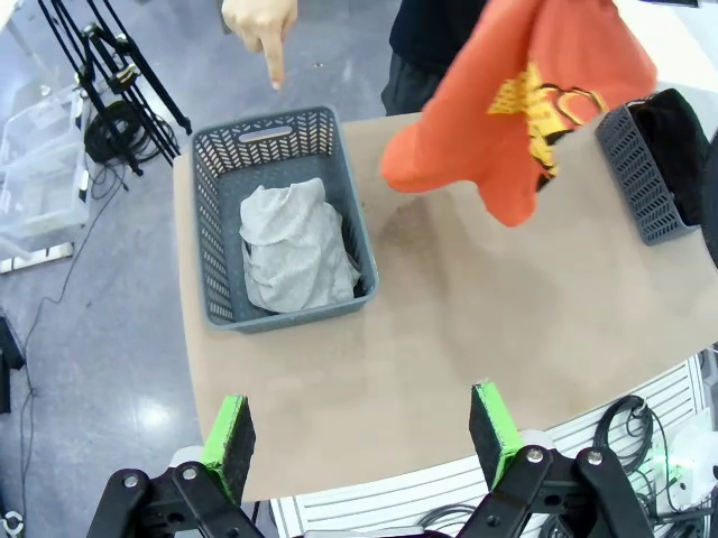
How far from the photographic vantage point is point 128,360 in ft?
4.583

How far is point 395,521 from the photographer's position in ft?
2.127

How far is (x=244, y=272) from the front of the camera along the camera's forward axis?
24.28 inches

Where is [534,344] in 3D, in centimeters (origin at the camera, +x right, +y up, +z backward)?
(28.8, -12.2, -60.9)

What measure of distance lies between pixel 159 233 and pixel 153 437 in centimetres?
82.7

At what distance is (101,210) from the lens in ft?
5.160

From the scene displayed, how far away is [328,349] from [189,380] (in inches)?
40.69

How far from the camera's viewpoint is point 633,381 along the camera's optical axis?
59.6 cm

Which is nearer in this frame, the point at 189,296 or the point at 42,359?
the point at 189,296

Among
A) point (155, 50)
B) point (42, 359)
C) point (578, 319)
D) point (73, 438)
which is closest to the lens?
point (578, 319)

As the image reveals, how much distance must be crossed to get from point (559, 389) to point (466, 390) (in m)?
0.166

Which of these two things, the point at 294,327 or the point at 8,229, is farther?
the point at 8,229

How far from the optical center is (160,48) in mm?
1861

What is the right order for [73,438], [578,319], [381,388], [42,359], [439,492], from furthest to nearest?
[42,359]
[73,438]
[439,492]
[578,319]
[381,388]

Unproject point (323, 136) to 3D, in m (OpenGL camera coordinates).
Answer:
(-0.055, 0.217, -0.633)

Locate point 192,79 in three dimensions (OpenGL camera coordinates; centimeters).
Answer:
(-84.4, 97.5, -179.5)

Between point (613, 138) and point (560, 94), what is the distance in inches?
22.79

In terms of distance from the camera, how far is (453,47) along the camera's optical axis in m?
0.750

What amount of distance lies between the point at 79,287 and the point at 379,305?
4.937ft

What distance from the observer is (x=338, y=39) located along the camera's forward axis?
6.222ft

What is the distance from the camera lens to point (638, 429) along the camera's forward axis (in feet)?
2.292

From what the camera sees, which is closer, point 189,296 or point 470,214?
point 189,296

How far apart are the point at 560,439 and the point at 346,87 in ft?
5.572
